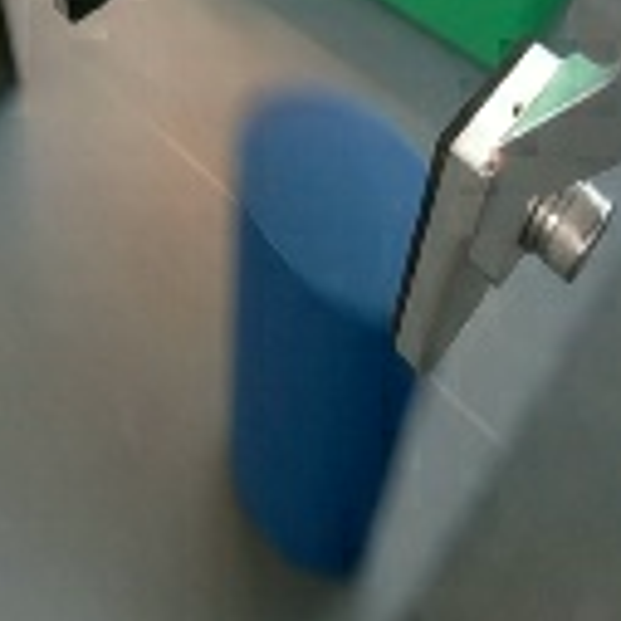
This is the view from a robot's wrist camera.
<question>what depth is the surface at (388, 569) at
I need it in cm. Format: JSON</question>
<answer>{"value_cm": 22.8}</answer>
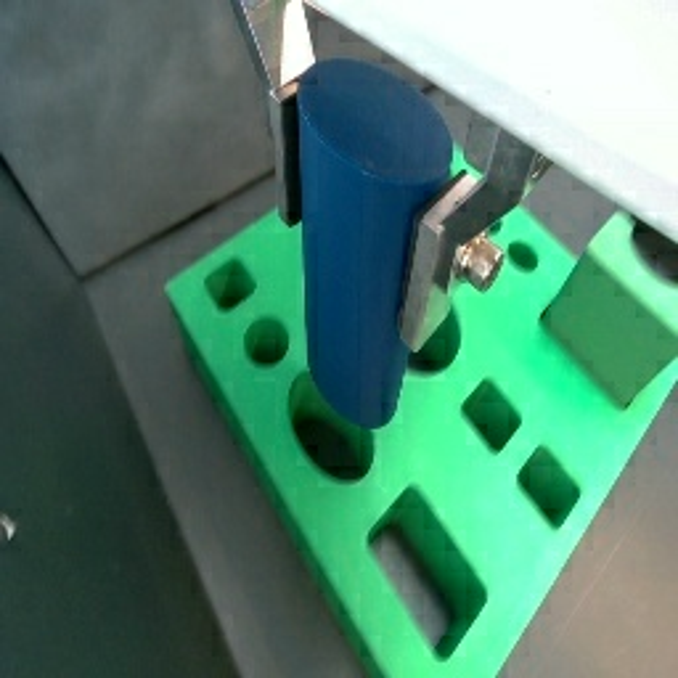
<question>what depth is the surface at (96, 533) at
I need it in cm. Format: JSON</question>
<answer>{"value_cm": 17.5}</answer>
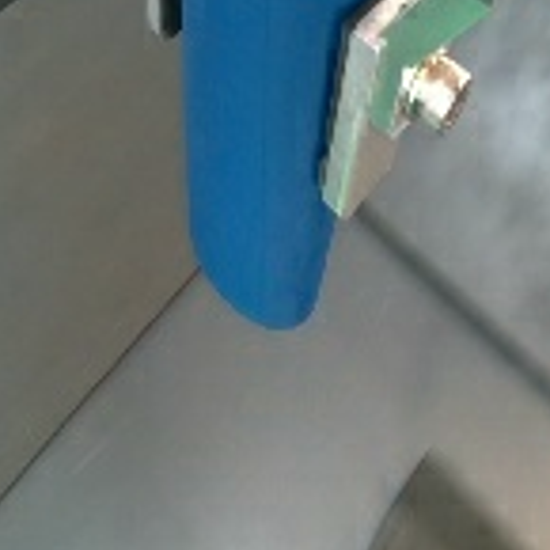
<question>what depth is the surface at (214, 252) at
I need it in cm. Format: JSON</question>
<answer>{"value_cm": 17.2}</answer>
